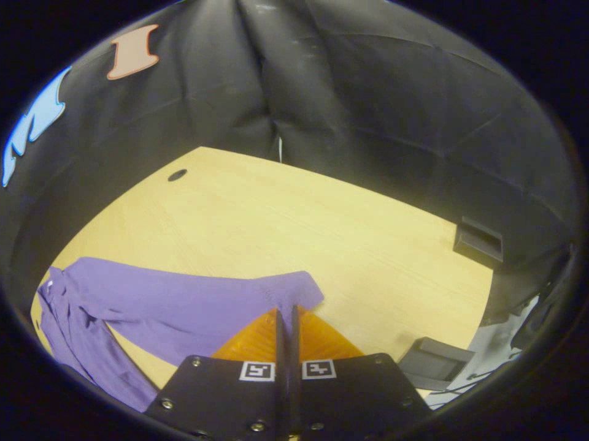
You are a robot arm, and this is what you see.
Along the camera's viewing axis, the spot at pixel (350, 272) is 0.18 meters out.
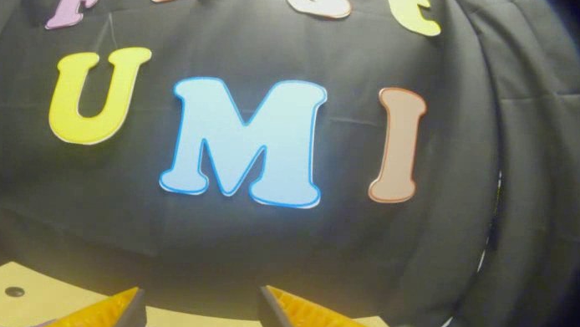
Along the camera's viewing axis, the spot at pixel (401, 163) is 0.59 meters out.
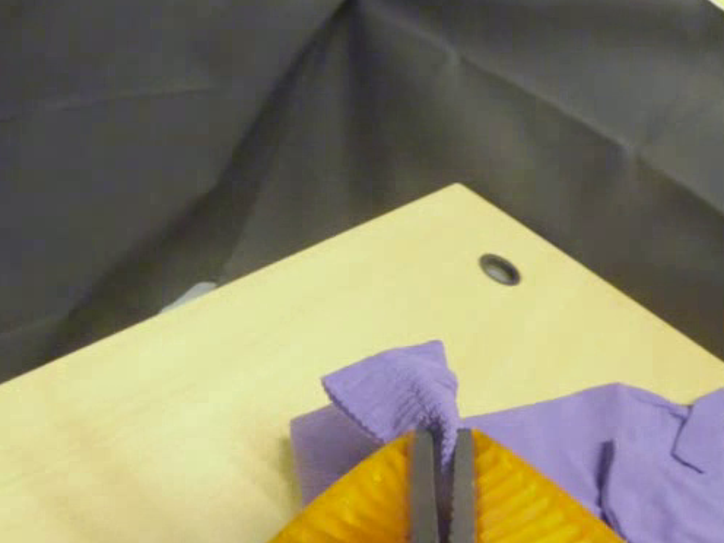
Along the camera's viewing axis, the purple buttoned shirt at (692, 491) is 0.30 meters out.
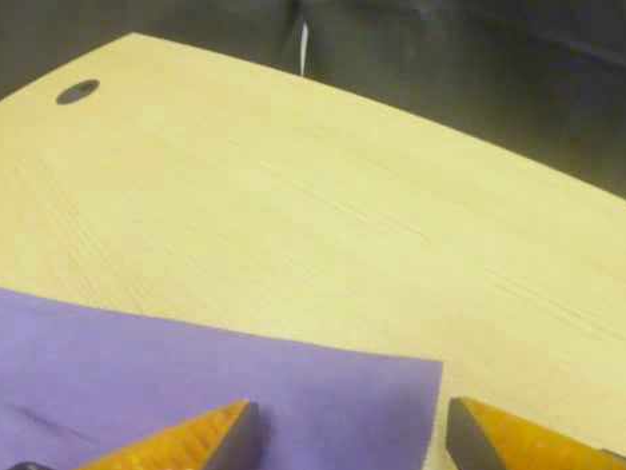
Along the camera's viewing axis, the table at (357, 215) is 0.23 meters out.
